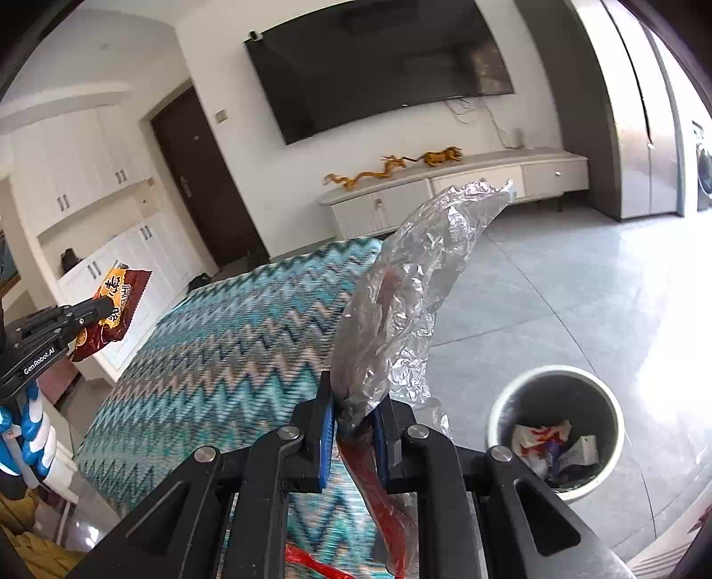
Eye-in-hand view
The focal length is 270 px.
the point at [557, 355] distance to camera	26.0 in.
the point at [337, 309] camera range	15.0 in.
the point at [479, 353] depth from viewpoint	31.2 in.
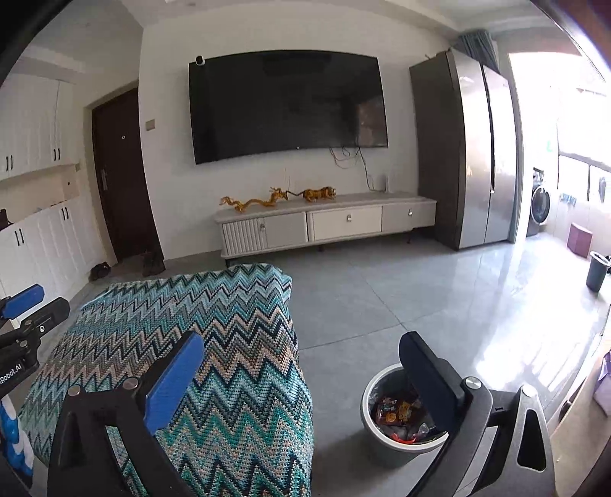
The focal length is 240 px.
the point at [251, 460] distance to camera	7.5 in.
the point at [337, 153] camera range	69.1 in.
the point at [426, 104] depth from viewpoint	59.0 in.
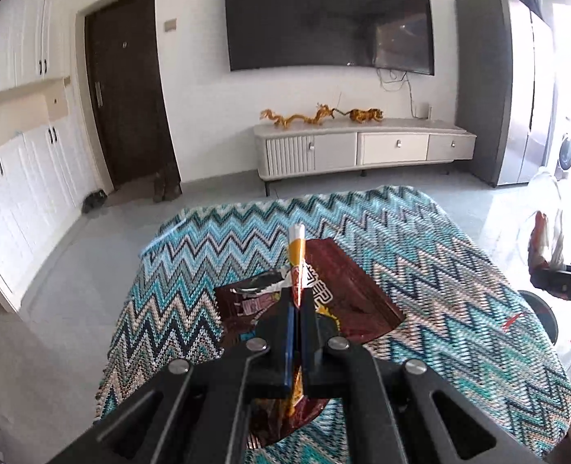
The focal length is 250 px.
the point at [416, 318] distance to camera	10.6 in.
the point at [201, 33] camera range	46.0 in.
the point at [251, 173] depth from viewpoint	69.2 in.
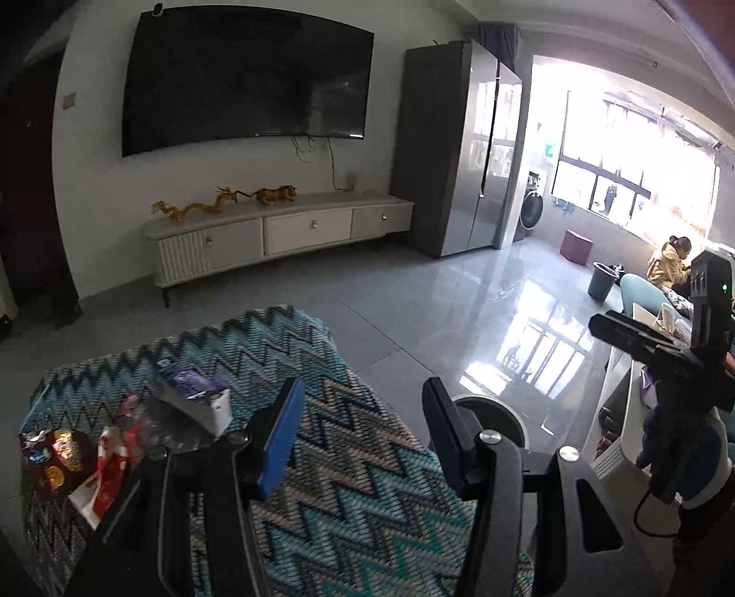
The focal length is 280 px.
the point at [157, 363] distance to camera	14.2 in.
the point at [561, 327] camera range	58.6 in.
the point at [582, 330] depth from viewpoint	58.2 in.
